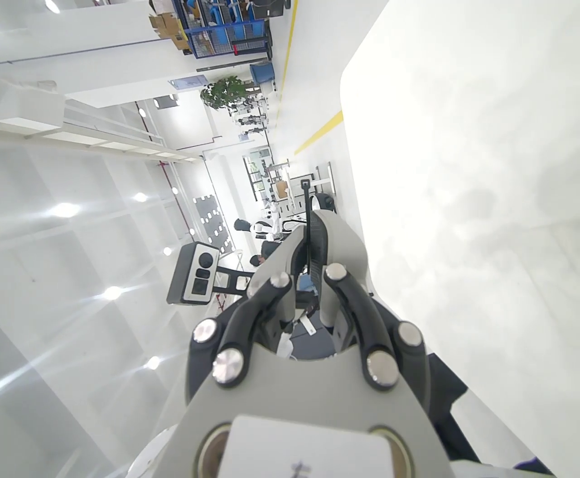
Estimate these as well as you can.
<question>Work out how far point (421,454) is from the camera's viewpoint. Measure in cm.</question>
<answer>4.3 centimeters</answer>
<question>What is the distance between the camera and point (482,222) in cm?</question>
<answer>23.1 centimeters</answer>
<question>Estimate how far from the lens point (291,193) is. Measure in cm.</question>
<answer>270.8 centimeters</answer>
